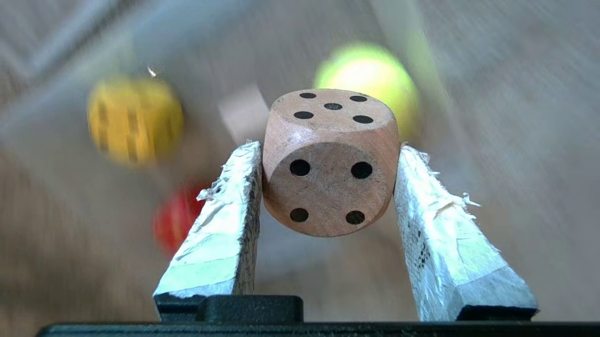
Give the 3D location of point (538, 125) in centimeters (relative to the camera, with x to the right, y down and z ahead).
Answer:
(19.2, -3.6, 23.8)

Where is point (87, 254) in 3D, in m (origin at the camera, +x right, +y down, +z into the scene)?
(-0.259, 0.102, 0.364)

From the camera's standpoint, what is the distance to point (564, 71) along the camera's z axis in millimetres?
221

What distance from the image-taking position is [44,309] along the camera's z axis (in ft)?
1.377

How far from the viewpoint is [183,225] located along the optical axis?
256 millimetres

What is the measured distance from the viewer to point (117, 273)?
370 millimetres

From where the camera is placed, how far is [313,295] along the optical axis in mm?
339

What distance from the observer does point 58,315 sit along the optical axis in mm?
421

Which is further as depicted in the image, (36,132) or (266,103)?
(36,132)

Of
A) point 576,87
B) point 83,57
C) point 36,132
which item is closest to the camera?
point 576,87

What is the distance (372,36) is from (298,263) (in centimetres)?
23.1

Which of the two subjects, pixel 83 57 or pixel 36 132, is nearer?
pixel 83 57

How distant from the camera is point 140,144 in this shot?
22.9cm

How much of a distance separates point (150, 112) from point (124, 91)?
26 mm

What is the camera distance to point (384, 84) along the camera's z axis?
0.185m

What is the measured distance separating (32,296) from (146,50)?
39.7 centimetres

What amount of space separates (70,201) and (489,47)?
1.420ft

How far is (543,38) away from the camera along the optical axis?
214 mm

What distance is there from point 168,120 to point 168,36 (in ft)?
0.243

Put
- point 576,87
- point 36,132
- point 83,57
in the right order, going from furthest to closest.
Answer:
point 36,132 → point 83,57 → point 576,87

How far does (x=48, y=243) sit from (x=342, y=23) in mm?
419

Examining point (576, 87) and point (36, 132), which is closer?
point (576, 87)

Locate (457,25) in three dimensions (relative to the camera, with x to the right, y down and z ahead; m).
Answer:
(0.116, -0.107, 0.218)
